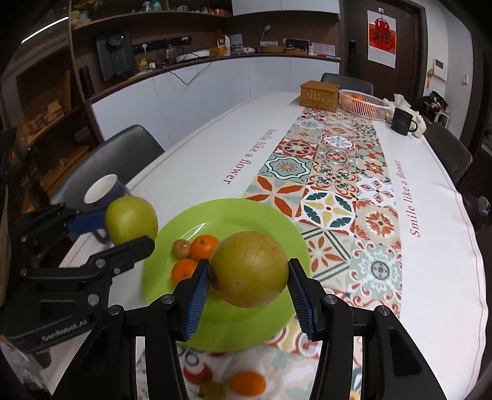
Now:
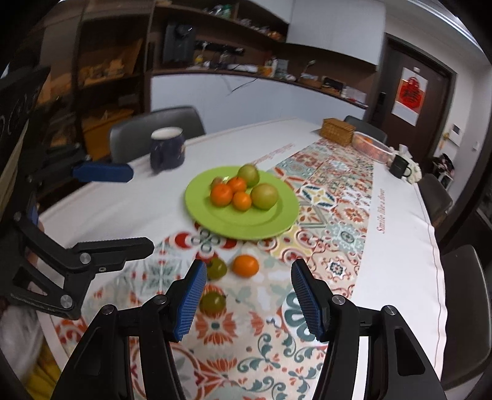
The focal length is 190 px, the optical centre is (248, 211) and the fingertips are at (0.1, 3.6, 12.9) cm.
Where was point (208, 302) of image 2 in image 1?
out of view
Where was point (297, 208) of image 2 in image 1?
[304, 247]
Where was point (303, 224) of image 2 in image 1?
[317, 275]
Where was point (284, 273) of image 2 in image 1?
[302, 370]
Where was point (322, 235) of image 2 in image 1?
[347, 283]
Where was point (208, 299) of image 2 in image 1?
out of view
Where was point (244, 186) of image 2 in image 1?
[214, 251]
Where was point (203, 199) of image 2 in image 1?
[166, 282]
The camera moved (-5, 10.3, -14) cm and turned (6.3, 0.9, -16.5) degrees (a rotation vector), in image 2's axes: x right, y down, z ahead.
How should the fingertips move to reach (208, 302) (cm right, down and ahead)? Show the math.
Same point in image 1: out of view, so can't triangulate
Depth by eye ≈ 19.8 cm
Right of the camera ≈ -4.6 cm
Down from the camera ≈ 10.4 cm
From the fingertips = (right, down, depth) - fingertips = (-4.6, 10.4, 19.8) - (0.1, 3.6, 12.9) = (-4.7, 6.8, 6.9) cm
Would closing now pinch that exact spot? no
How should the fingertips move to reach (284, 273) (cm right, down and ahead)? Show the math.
Same point in image 1: (302, 370)
Lens distortion: too large to triangulate
Depth by eye ≈ 26.7 cm
Right of the camera ≈ 5.3 cm
Down from the camera ≈ 9.1 cm
From the fingertips = (right, down, depth) - fingertips = (5.3, 9.1, 26.7) - (0.1, 3.6, 12.9) = (5.2, 5.5, 13.8) cm
Would closing now pinch that exact spot? no
